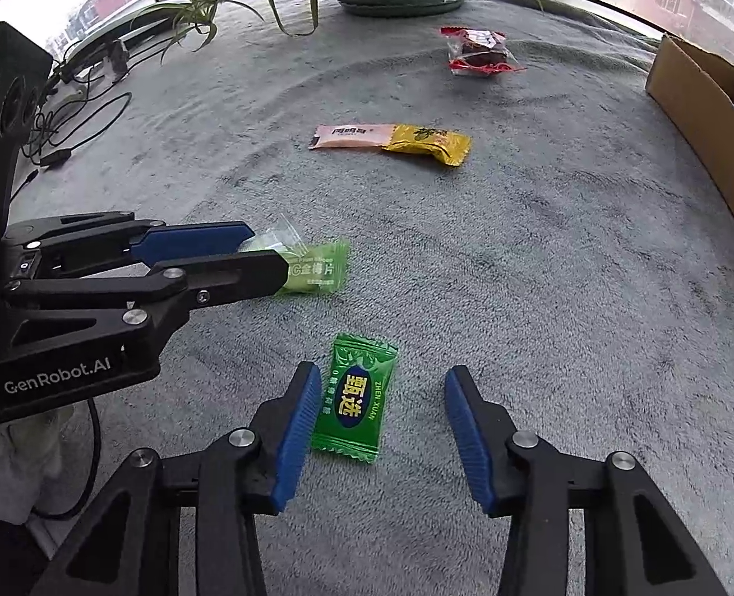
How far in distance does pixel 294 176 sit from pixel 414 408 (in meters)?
0.133

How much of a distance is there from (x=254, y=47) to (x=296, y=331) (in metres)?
0.322

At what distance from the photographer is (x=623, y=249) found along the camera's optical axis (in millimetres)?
133

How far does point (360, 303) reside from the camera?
0.461 feet

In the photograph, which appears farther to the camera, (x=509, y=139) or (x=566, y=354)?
(x=509, y=139)

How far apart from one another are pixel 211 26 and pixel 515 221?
447mm

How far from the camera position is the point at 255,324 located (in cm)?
14.3

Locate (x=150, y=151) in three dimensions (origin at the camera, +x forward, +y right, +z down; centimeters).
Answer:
(22.1, -17.6, -11.6)

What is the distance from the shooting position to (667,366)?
106mm

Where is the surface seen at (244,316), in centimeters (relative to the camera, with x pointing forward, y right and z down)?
(14.5, -5.4, 0.8)

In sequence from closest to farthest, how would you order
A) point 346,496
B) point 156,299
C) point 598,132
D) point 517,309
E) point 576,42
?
point 156,299, point 346,496, point 517,309, point 598,132, point 576,42

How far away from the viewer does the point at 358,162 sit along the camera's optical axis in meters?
0.175

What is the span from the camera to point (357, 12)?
27.5cm

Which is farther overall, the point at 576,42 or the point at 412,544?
the point at 576,42

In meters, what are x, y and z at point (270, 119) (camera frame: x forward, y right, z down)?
(0.207, -0.067, -0.121)

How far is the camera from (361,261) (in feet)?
0.488

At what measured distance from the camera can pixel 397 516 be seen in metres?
0.103

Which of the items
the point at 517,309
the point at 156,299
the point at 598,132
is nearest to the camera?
the point at 156,299

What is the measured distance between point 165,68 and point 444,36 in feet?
1.116

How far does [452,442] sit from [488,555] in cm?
4.7

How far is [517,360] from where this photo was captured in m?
0.121

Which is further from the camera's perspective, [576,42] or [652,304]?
[576,42]

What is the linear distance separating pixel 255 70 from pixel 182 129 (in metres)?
0.088
